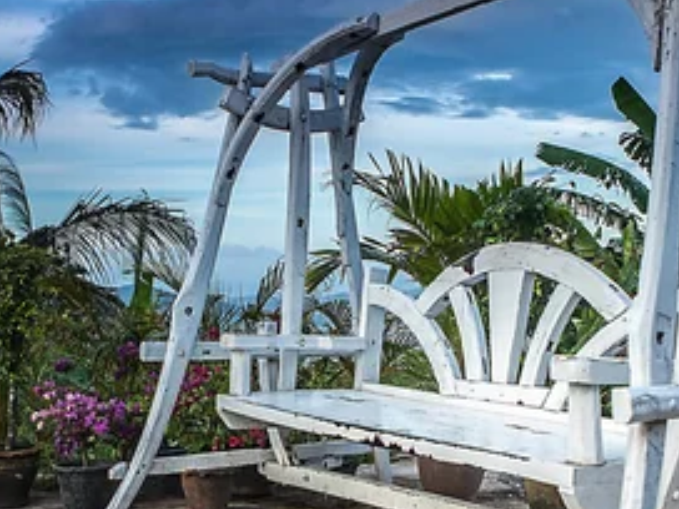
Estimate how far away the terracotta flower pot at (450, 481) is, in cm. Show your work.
Opposite edges: (417, 471), (482, 484)
Actual span: about 29.8 cm
Span in pixels = sqrt((482 - 417)^2 + (484 - 471)^2) = 66 px
Focal length: about 1070 px
Depth = focal length * actual span / span in pixels = 1070 * 29.8 / 66 = 483.1 cm
